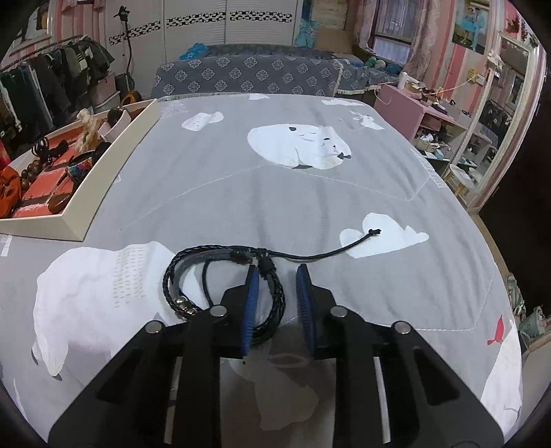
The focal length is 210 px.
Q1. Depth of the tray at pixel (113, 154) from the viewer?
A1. The camera is 16.9cm from the tray at pixel (113, 154).

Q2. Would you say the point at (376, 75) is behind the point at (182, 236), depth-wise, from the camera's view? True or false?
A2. true

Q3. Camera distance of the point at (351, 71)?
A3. The point at (351, 71) sits about 122.5cm away.

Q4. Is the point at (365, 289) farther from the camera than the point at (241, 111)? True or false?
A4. false

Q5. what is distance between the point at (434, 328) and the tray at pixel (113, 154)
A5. approx 31.7cm

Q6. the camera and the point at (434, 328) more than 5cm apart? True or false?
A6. true

